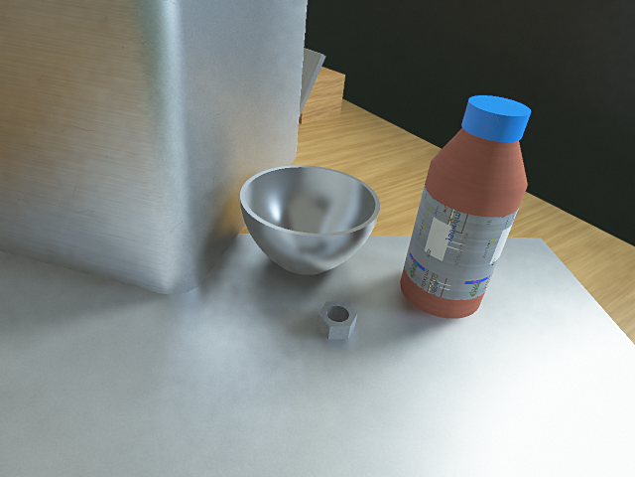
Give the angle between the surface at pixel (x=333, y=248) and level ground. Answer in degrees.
78
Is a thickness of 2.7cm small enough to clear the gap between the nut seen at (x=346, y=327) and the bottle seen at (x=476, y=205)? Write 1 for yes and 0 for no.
1
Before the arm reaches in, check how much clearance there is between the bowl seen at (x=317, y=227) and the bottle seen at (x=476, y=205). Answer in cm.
2.2
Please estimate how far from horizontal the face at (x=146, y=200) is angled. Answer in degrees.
90
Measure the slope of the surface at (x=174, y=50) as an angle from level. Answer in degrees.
90
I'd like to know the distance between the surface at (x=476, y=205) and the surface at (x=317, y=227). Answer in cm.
12.6
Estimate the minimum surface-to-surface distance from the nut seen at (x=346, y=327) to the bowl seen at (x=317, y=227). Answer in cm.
2.3
